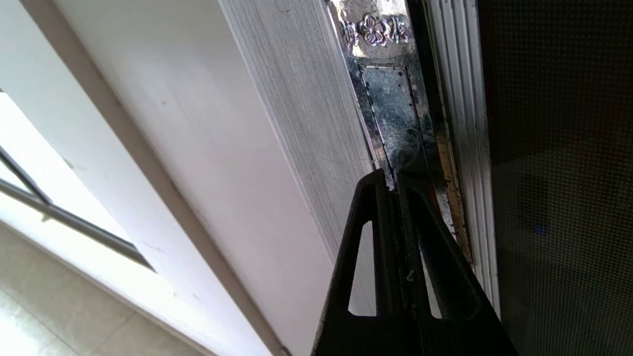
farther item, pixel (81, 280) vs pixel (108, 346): Pixel (81, 280)
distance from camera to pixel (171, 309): 1.7 m
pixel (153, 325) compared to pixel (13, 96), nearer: Pixel (13, 96)
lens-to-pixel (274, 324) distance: 1.1 m
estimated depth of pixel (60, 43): 0.7 m
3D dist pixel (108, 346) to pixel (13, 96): 1.5 m
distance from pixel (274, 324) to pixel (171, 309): 0.7 m
